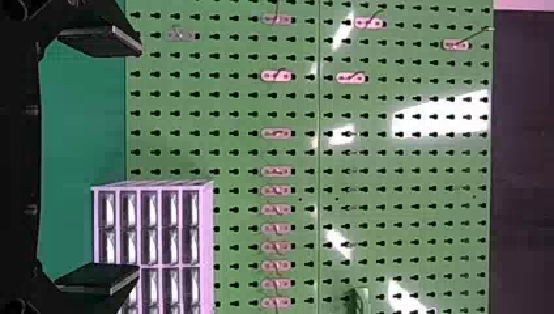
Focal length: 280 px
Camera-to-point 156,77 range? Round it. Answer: Estimated at 0.71m.
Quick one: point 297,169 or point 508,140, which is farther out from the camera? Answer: Point 508,140 sits farther back.
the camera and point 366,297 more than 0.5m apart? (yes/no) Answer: yes
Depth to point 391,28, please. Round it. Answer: The camera is 0.77m from point 391,28.
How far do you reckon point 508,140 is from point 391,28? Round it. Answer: Around 0.52m.
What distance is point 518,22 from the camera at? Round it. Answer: 0.86m or so.
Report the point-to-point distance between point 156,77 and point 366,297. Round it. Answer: I get 0.78m.
